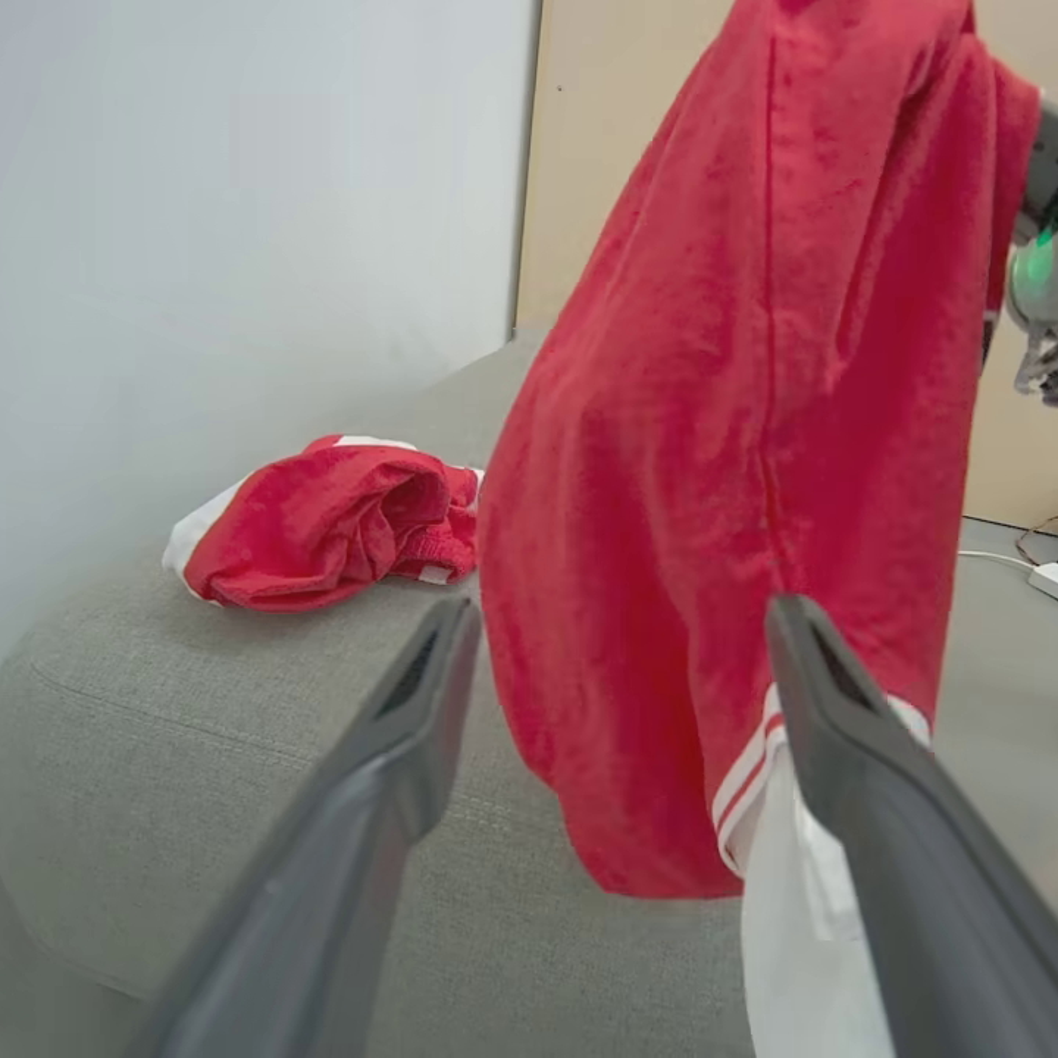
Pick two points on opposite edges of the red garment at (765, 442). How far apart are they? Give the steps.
Actual size ~ 13.5 cm
Edge pixels: (516, 399), (965, 477)
Size in pixels = sqrt((965 - 516)**2 + (477 - 399)**2) = 456 px
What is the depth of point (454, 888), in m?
0.354
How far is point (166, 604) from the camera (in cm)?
42.4
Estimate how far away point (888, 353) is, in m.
0.182
